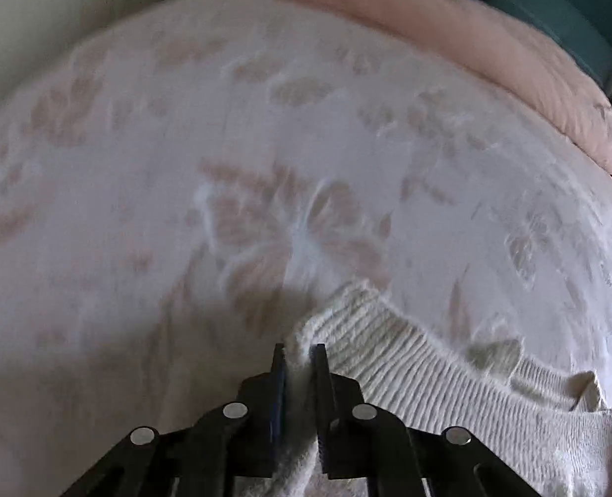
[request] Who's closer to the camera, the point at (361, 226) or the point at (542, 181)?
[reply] the point at (361, 226)
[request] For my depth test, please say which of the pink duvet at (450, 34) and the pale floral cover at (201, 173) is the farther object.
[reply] the pink duvet
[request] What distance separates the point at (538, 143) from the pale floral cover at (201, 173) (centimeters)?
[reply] about 65.4 centimeters
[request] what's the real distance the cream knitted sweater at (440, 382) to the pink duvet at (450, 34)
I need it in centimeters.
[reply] about 74.5 centimeters
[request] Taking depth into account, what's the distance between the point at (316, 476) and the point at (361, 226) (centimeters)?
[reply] about 15.8 centimeters
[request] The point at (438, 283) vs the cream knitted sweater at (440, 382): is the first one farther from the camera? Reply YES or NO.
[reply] YES
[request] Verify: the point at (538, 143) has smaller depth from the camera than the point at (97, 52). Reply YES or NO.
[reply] NO
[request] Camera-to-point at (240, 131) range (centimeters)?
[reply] about 22.7 centimeters
